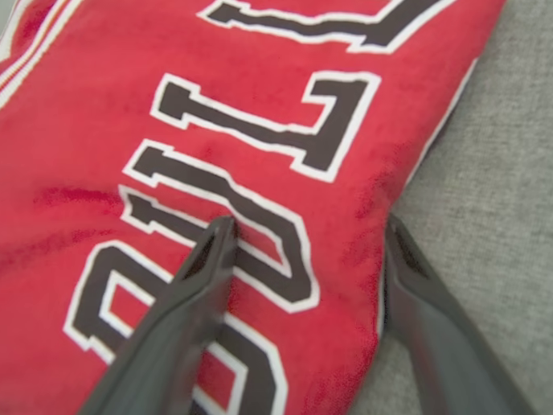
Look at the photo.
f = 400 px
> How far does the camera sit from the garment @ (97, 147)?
about 11.7 cm
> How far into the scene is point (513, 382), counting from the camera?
about 6.2 cm
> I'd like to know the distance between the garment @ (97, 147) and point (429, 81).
about 9.3 cm
